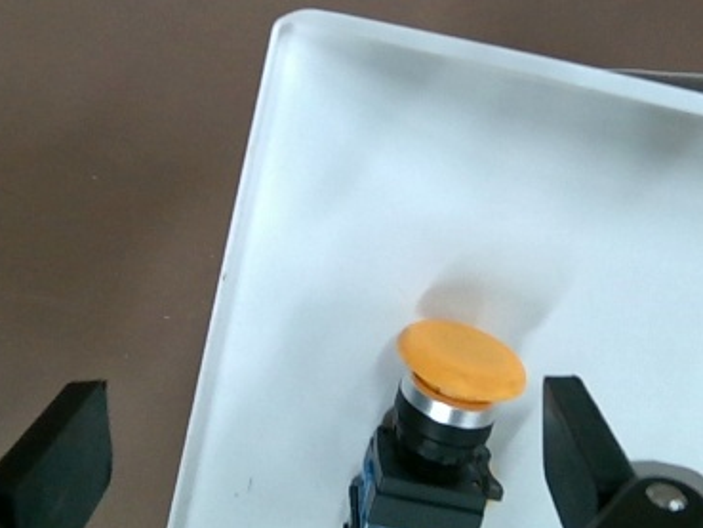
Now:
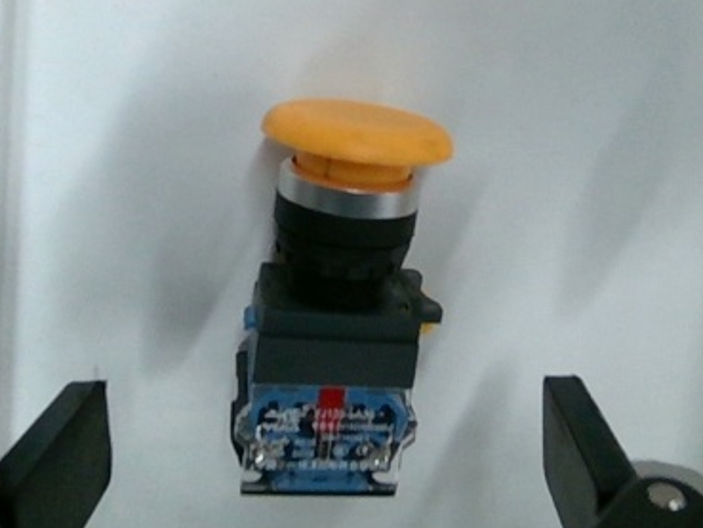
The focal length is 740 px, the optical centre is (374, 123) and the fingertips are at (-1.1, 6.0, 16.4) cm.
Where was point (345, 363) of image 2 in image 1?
[430, 520]
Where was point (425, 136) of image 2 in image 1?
[508, 377]
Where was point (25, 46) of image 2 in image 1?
[243, 258]
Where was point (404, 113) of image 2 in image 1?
[492, 336]
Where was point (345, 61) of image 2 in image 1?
[457, 298]
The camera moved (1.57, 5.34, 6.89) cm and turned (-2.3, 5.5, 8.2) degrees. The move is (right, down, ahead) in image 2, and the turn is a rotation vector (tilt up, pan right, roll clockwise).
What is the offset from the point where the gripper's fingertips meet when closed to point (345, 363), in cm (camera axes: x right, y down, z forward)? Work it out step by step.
In image 1: (430, 520)
Lens distortion: small
Without the rotation = (430, 520) rotated by (2.3, -5.5, -8.2) degrees = (411, 474)
Disparity in y = 474 − 363 = 111 px
Pixels from centre = 474 − 123 = 351 px
Depth = (focal length × move down − pixels from centre × move ahead) / disparity = (740 × 5.34 − 351 × 6.89) / 111 = (3951.6 − 2418.39) / 111 = 1533.21 / 111 = 13.8 cm
Right of the camera = (x − centre x) × depth / focal length = (345 − 374) × 13.8 / 740 = -0.5 cm
Down from the camera = (y − centre y) × depth / focal length = (363 − 123) × 13.8 / 740 = 4.5 cm
From the fingertips = (right, down, depth) − fingertips = (-0.5, 4.5, 13.8) − (-1.1, 6.0, 16.4) = (0.6, -1.5, -2.6) cm
Between the fingers? maybe
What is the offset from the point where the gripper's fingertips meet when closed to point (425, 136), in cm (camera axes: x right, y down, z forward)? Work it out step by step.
In image 1: (508, 377)
Lens distortion: small
Without the rotation = (508, 377) rotated by (2.3, -5.5, -8.2) degrees = (466, 325)
Disparity in y = 325 − 136 = 189 px
Pixels from centre = 325 − 123 = 202 px
Depth = (focal length × move down − pixels from centre × move ahead) / disparity = (740 × 5.34 − 202 × 6.89) / 189 = (3951.6 − 1391.78) / 189 = 2559.82 / 189 = 13.5 cm
Right of the camera = (x − centre x) × depth / focal length = (425 − 374) × 13.5 / 740 = 0.9 cm
Down from the camera = (y − centre y) × depth / focal length = (136 − 123) × 13.5 / 740 = 0.2 cm
From the fingertips = (right, down, depth) − fingertips = (0.9, 0.2, 13.5) − (-1.1, 6.0, 16.4) = (2.0, -5.8, -2.9) cm
Between the fingers? no
